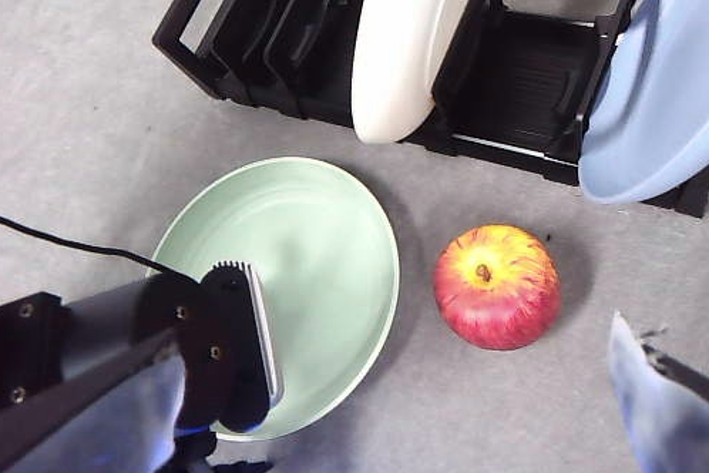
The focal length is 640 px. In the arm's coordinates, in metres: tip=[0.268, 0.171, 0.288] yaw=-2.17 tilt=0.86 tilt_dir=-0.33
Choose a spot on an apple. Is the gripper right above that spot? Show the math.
Apple: pixel (494, 287)
Spot straight below the gripper: (536, 471)
Error right in the image ~ -0.008 m
Error up in the image ~ 0.089 m
Image right, in the arm's axes = (cos(yaw), sin(yaw)) = (cos(-2.17), sin(-2.17)) = (-0.564, -0.826)
Image up, in the arm's axes = (-sin(yaw), cos(yaw)) = (0.826, -0.564)
Move = error right * image right + error up * image up = -0.008 * (-0.564, -0.826) + 0.089 * (0.826, -0.564) = (0.078, -0.044) m
New position = tip + move = (0.268, 0.171) + (0.078, -0.044) = (0.346, 0.127) m
Distance to move = sqrt(0.078**2 + (-0.044)**2) = 0.090 m
Lined up (within 0.02 m)? 0.090 >= 0.02, so no
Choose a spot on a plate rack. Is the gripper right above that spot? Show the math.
Plate rack: pixel (518, 70)
Spot straight below the gripper: (536, 471)
Error right in the image ~ 0.011 m, after correcting for the viewing angle (in raw pixels, the point is left of the landing spot)
Error up in the image ~ 0.270 m
Image right, in the arm's axes = (cos(yaw), sin(yaw)) = (cos(-2.17), sin(-2.17)) = (-0.564, -0.826)
Image up, in the arm's axes = (-sin(yaw), cos(yaw)) = (0.826, -0.564)
Move = error right * image right + error up * image up = 0.011 * (-0.564, -0.826) + 0.270 * (0.826, -0.564) = (0.217, -0.161) m
New position = tip + move = (0.268, 0.171) + (0.217, -0.161) = (0.485, 0.010) m
Distance to move = sqrt(0.217**2 + (-0.161)**2) = 0.270 m
Lined up (within 0.02 m)? 0.270 >= 0.02, so no
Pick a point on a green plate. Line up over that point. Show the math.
Green plate: pixel (305, 255)
Spot straight below the gripper: (536, 471)
Error right in the image ~ -0.155 m
Error up in the image ~ 0.149 m
Image right, in the arm's axes = (cos(yaw), sin(yaw)) = (cos(-2.17), sin(-2.17)) = (-0.564, -0.826)
Image up, in the arm's axes = (-sin(yaw), cos(yaw)) = (0.826, -0.564)
Move = error right * image right + error up * image up = -0.155 * (-0.564, -0.826) + 0.149 * (0.826, -0.564) = (0.210, 0.044) m
New position = tip + move = (0.268, 0.171) + (0.210, 0.044) = (0.478, 0.215) m
Distance to move = sqrt(0.210**2 + 0.044**2) = 0.215 m
Already lined up (within 0.02 m)? 0.215 >= 0.02, so no
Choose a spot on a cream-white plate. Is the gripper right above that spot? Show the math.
Cream-white plate: pixel (426, 7)
Spot straight below the gripper: (536, 471)
Error right in the image ~ -0.020 m
Error up in the image ~ 0.198 m
Image right, in the arm's axes = (cos(yaw), sin(yaw)) = (cos(-2.17), sin(-2.17)) = (-0.564, -0.826)
Image up, in the arm's axes = (-sin(yaw), cos(yaw)) = (0.826, -0.564)
Move = error right * image right + error up * image up = -0.020 * (-0.564, -0.826) + 0.198 * (0.826, -0.564) = (0.175, -0.095) m
New position = tip + move = (0.268, 0.171) + (0.175, -0.095) = (0.443, 0.076) m
Distance to move = sqrt(0.175**2 + (-0.095)**2) = 0.199 m
Lined up (within 0.02 m)? 0.199 >= 0.02, so no
